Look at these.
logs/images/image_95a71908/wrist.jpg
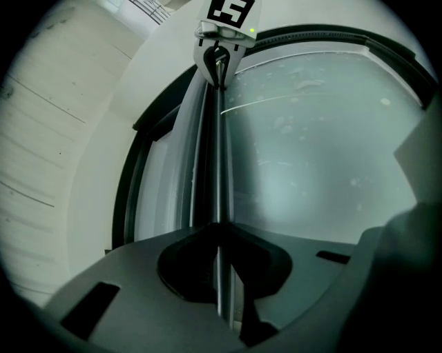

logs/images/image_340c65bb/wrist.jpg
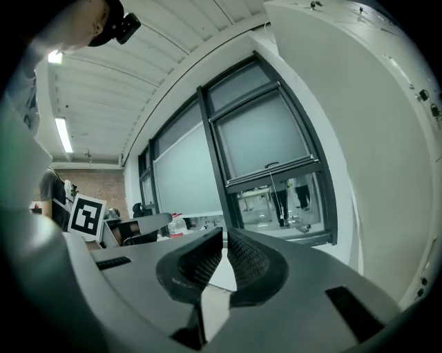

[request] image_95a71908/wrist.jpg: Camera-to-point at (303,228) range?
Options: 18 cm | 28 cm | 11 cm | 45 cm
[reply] 11 cm
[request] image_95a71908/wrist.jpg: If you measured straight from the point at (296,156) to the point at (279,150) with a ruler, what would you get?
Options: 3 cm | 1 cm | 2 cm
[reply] 3 cm
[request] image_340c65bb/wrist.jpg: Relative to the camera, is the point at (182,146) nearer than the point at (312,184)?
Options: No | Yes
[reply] No
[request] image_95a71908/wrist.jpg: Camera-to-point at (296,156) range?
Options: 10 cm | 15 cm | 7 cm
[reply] 15 cm
